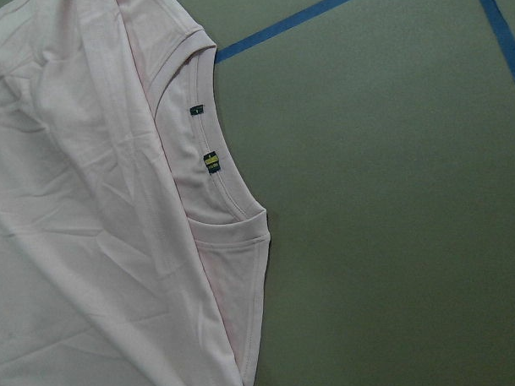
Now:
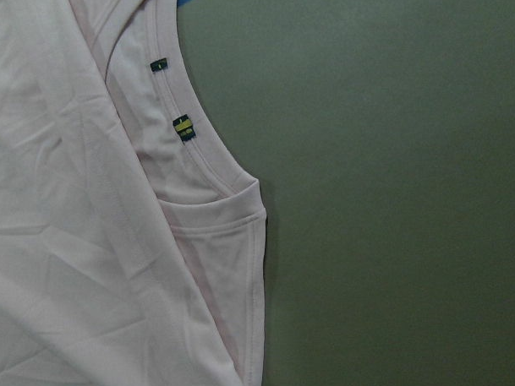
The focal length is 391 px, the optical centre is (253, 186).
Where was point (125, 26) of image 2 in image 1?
[173, 76]
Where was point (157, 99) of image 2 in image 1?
[193, 137]
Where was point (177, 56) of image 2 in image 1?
[211, 104]
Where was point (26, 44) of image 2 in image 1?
[97, 85]
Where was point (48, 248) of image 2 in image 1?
[101, 248]
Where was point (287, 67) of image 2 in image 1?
[297, 120]
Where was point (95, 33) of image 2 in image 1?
[150, 80]
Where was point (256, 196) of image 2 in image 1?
[263, 222]
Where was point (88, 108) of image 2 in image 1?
[140, 140]
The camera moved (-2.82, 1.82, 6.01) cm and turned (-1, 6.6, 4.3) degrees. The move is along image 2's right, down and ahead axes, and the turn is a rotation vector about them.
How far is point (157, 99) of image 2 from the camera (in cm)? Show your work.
Same point in image 1: (193, 137)
Lens distortion: small
Corrected for the turn = (193, 137) rotated by (1, -6.6, -4.3) degrees = (142, 135)
Disparity in y = 135 - 99 = 36 px
Pixels from centre = 135 - 186 = -51 px
Depth = (focal length * move down - pixels from centre * move ahead) / disparity = (391 * 1.82 - (-51) * 6.01) / 36 = (711.62 - (-306.51)) / 36 = 1018.13 / 36 = 28.3 cm
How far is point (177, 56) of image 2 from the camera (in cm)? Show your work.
Same point in image 1: (211, 104)
Lens distortion: small
Corrected for the turn = (211, 104) rotated by (1, -6.6, -4.3) degrees = (158, 100)
Disparity in y = 100 - 56 = 44 px
Pixels from centre = 100 - 186 = -86 px
Depth = (focal length * move down - pixels from centre * move ahead) / disparity = (391 * 1.82 - (-86) * 6.01) / 44 = (711.62 - (-516.86)) / 44 = 1228.48 / 44 = 27.9 cm
